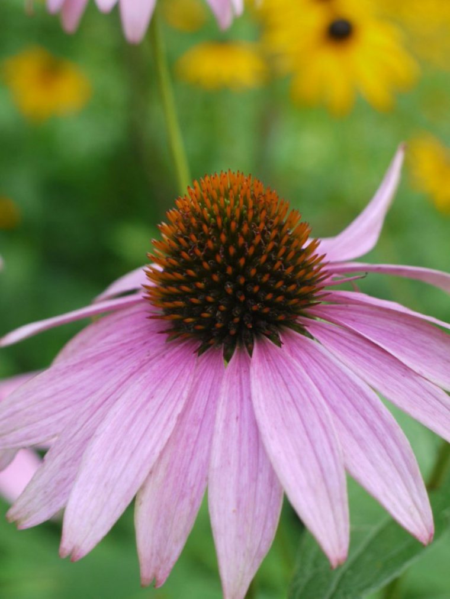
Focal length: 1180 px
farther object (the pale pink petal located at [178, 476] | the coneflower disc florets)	The coneflower disc florets.
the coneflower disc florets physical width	34 millimetres.
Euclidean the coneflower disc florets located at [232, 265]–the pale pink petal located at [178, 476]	51 millimetres.
